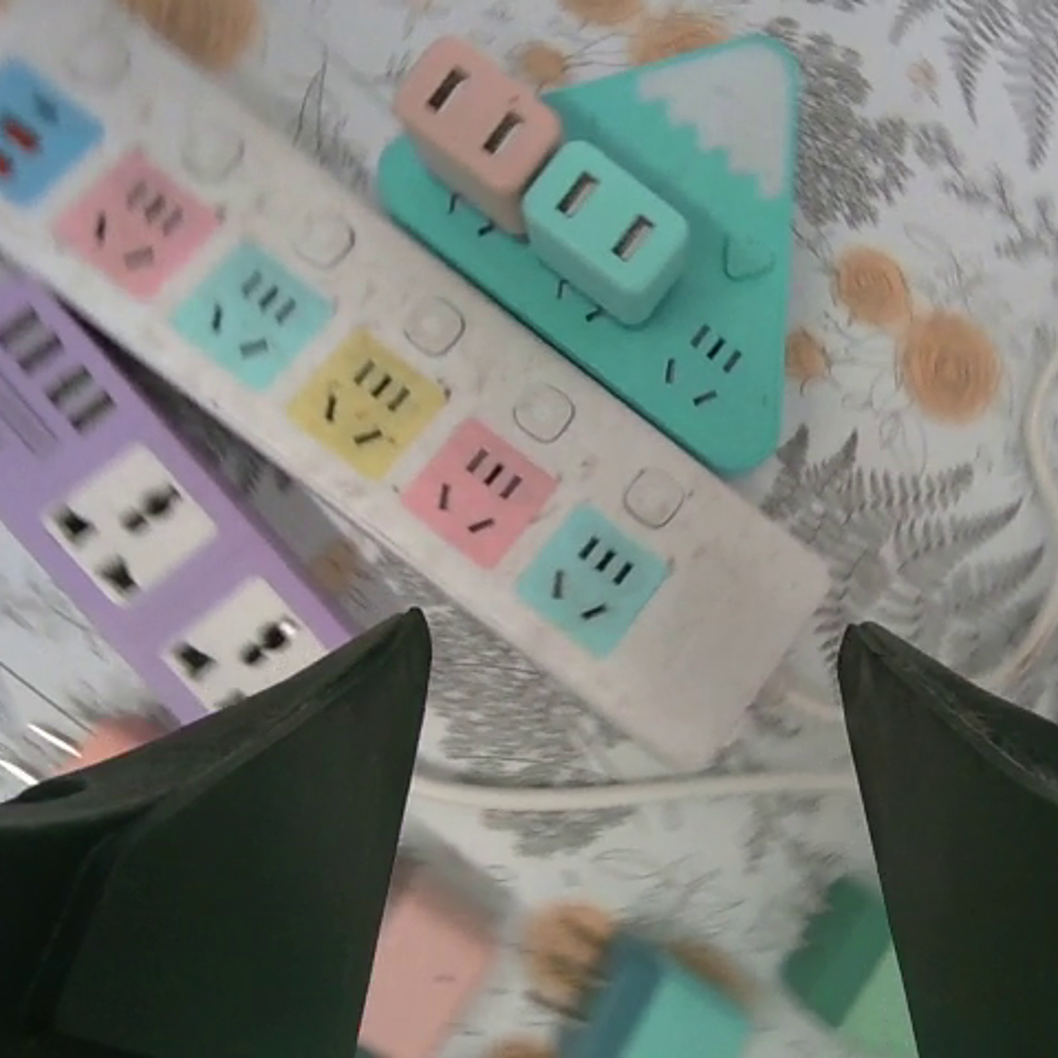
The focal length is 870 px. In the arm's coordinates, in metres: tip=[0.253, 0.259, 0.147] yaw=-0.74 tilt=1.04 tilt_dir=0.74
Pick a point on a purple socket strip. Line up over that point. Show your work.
Purple socket strip: at (181, 578)
Spot straight below the gripper: (582, 650)
Error right in the image ≈ -0.112 m
Error up in the image ≈ 0.019 m
Image right, in the arm's axes = (cos(yaw), sin(yaw)) = (cos(-0.74), sin(-0.74)) = (0.738, -0.674)
Image up, in the arm's axes = (-sin(yaw), cos(yaw)) = (0.674, 0.738)
Move = error right × image right + error up × image up = -0.112 × (0.738, -0.674) + 0.019 × (0.674, 0.738) = (-0.070, 0.090) m
Target = tip + move = (0.253, 0.259) + (-0.070, 0.090) = (0.183, 0.349) m
Distance to move = √((-0.070)² + 0.090²) = 0.114 m
Lined up before moving (within 0.02 m)? 0.114 ≥ 0.02, so no
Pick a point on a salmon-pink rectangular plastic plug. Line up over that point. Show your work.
Salmon-pink rectangular plastic plug: at (479, 126)
Spot straight below the gripper: (582, 650)
Error right in the image ≈ -0.032 m
Error up in the image ≈ 0.130 m
Image right, in the arm's axes = (cos(yaw), sin(yaw)) = (cos(-0.74), sin(-0.74)) = (0.738, -0.674)
Image up, in the arm's axes = (-sin(yaw), cos(yaw)) = (0.674, 0.738)
Move = error right × image right + error up × image up = -0.032 × (0.738, -0.674) + 0.130 × (0.674, 0.738) = (0.064, 0.118) m
Target = tip + move = (0.253, 0.259) + (0.064, 0.118) = (0.317, 0.377) m
Distance to move = √(0.064² + 0.118²) = 0.134 m
Lined up before moving (within 0.02 m)? 0.134 ≥ 0.02, so no
